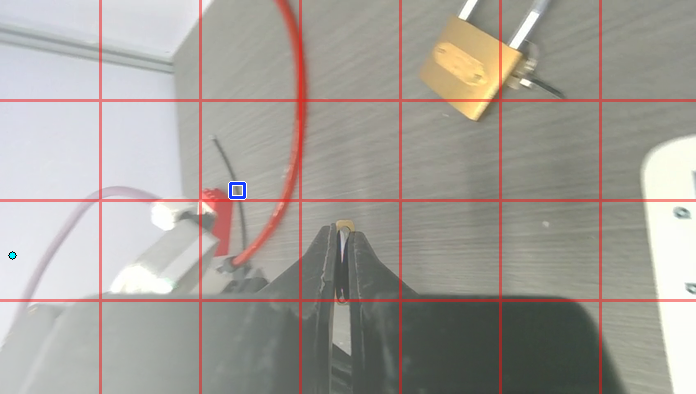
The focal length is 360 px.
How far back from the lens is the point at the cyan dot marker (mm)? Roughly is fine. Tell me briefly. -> Somewhere near 637 millimeters.
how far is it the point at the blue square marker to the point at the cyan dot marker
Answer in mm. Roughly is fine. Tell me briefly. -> Looks like 456 millimeters.
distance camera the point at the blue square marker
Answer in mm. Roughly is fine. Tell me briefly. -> 560 millimeters.
